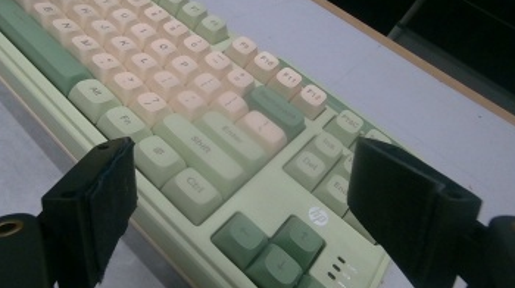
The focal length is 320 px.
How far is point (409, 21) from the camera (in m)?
1.402
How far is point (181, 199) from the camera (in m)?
0.138
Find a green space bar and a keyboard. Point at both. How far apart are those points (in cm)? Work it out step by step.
Green space bar: pixel (56, 63), depth ~ 16.5 cm
Keyboard: pixel (121, 62), depth ~ 18.5 cm
Gap across the image ~ 2.8 cm
Depth gap = 18.5 - 16.5 = 2.0 cm
Straight-line distance = sqrt(gap across the image**2 + depth gap**2) = sqrt(2.8**2 + 2.0**2) = 3.4 cm
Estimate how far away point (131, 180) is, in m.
0.093
